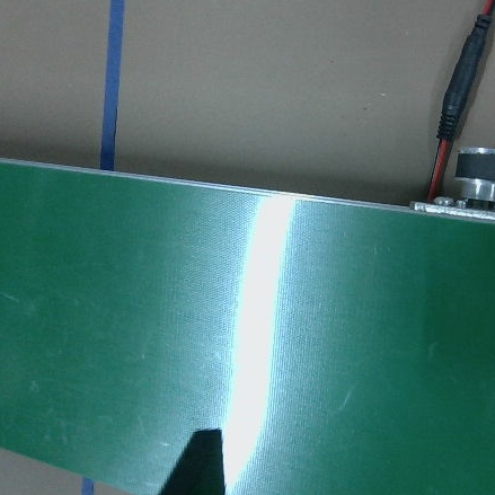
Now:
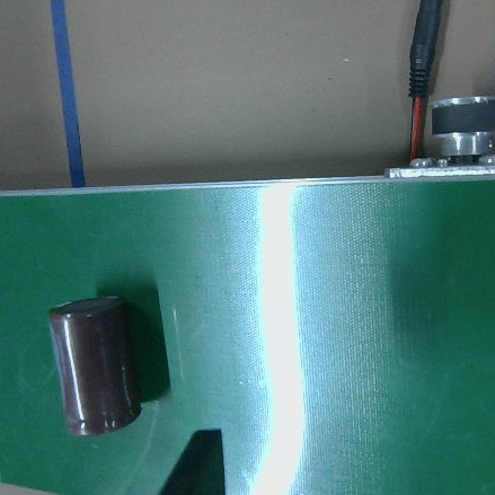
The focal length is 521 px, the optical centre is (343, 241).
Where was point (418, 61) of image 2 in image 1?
[450, 107]
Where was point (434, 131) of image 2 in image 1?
[458, 174]
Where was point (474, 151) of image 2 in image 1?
[491, 198]
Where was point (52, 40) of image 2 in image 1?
[106, 28]
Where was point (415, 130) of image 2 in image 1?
[437, 169]
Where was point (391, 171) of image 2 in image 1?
[417, 205]
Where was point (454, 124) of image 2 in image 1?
[479, 171]
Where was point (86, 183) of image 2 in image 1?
[112, 167]
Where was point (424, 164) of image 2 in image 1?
[447, 202]
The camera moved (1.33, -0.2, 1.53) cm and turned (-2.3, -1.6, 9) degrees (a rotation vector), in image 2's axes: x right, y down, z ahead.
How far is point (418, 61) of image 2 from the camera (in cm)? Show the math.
Same point in image 1: (450, 107)
Lens distortion: small
With the camera's turn undone = (450, 107) rotated by (2.3, 1.6, -9) degrees = (442, 67)
Parallax in x = 442 - 418 = 24 px
Pixels from centre = 442 - 343 = 99 px
Depth = (focal length * move right - pixels from centre * move ahead) / parallax = (521 * 1.33 - 99 * 1.53) / 24 = (692.93 - 151.47) / 24 = 541.46 / 24 = 22.6 cm
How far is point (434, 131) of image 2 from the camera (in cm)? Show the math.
Same point in image 1: (458, 174)
Lens distortion: small
With the camera's turn undone = (458, 174) rotated by (2.3, 1.6, -9) degrees = (460, 134)
Parallax in x = 460 - 434 = 26 px
Pixels from centre = 460 - 343 = 117 px
Depth = (focal length * move right - pixels from centre * move ahead) / parallax = (521 * 1.33 - 117 * 1.53) / 26 = (692.93 - 179.01) / 26 = 513.92 / 26 = 19.8 cm
